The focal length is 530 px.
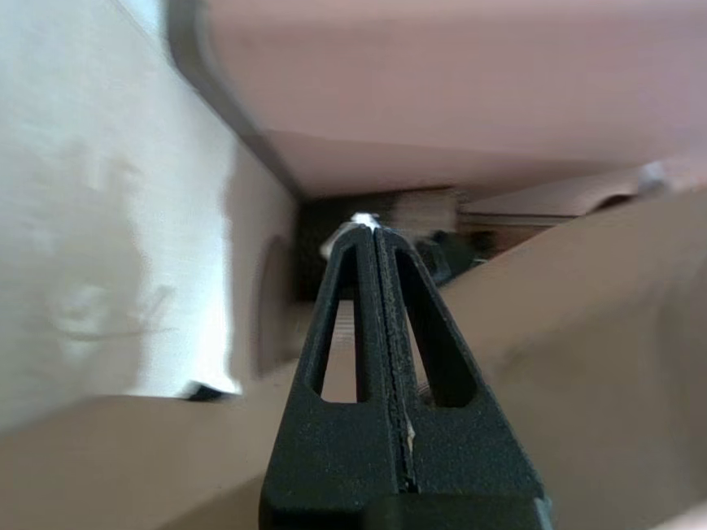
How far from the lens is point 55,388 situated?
1.219 feet

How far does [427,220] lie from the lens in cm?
108.1

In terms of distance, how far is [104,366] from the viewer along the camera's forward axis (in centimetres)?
43.2

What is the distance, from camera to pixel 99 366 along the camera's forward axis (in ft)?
1.39

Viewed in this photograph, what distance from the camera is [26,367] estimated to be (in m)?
0.34

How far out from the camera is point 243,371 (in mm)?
810
